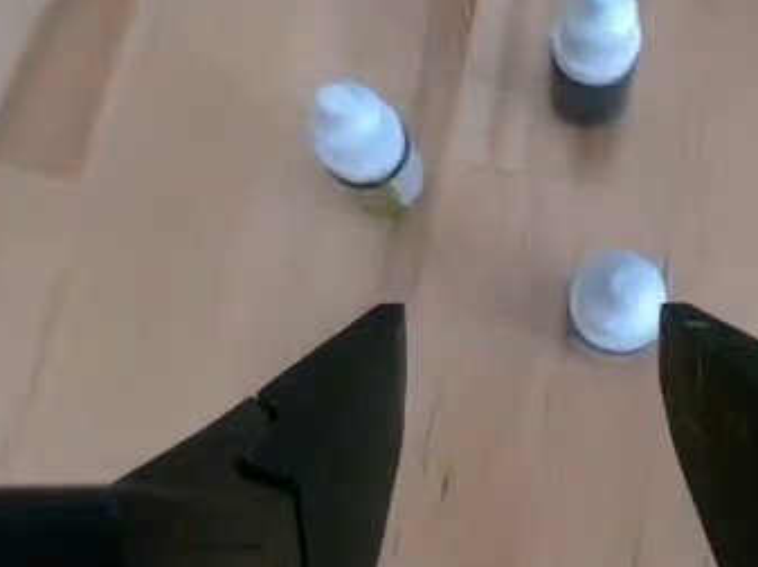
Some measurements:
Asked to hand over the right-hand one of the two as seen in the picture, which would you give, the small white-capped bottle near x=365, y=151 or the round whitish cap near x=597, y=39? Format: JSON
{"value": "the round whitish cap"}
Which direction, right or left, should a viewer glance to move from the small white-capped bottle near x=365, y=151 over to the round whitish cap near x=597, y=39 in this picture? Format: JSON
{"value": "right"}
